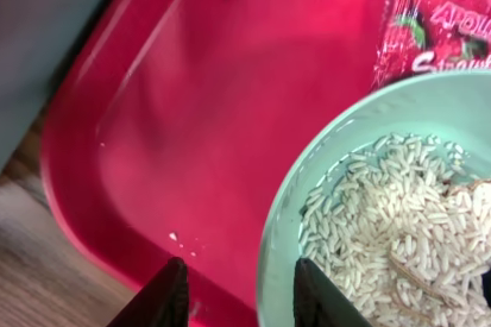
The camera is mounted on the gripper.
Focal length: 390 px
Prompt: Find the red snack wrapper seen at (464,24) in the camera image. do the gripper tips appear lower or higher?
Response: Lower

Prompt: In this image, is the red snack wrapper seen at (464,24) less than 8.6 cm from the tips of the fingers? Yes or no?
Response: No

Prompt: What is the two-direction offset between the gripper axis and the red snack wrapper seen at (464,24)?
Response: 8.7 cm to the right / 4.8 cm up

